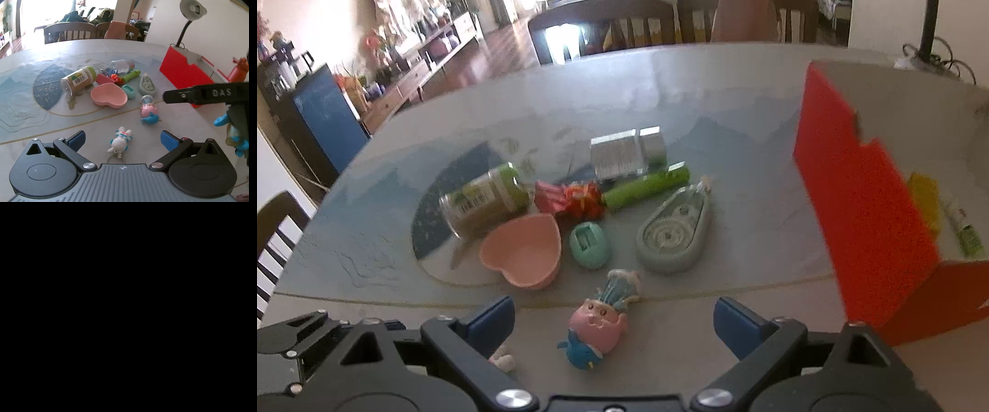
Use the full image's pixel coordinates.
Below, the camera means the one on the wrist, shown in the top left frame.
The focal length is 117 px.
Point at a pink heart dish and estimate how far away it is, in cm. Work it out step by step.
Position in the image: (108, 97)
Endpoints: (90, 91), (127, 98)
Apparent size = sqrt((127 - 90)^2 + (98 - 91)^2) = 38 px
Physical size ≈ 7.7 cm
Depth = focal length * physical size / apparent size = 117 * 7.7 / 38 = 23.7 cm
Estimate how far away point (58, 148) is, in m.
0.076
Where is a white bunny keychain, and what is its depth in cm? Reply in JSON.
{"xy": [120, 140], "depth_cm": 17.3}
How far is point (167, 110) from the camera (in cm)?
28.0
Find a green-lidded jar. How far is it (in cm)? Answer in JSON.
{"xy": [79, 80], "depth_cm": 22.9}
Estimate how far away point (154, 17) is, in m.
0.975
